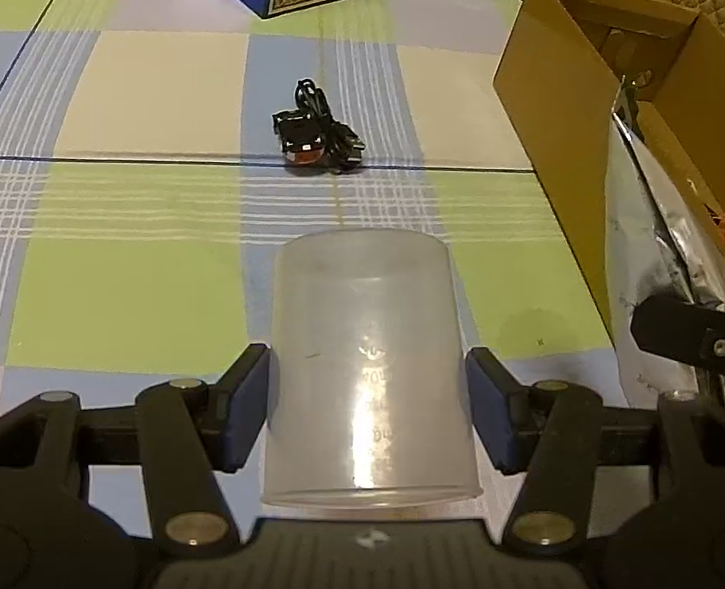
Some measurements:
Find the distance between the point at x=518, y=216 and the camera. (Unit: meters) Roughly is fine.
0.45 m.
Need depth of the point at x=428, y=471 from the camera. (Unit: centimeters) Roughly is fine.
Estimated at 13 cm.
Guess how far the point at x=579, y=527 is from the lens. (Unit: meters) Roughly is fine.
It's 0.06 m away.
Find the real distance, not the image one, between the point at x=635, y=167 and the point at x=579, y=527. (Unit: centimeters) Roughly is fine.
About 15 cm.
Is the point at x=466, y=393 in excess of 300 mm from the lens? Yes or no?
no
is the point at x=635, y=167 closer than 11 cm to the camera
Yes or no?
no
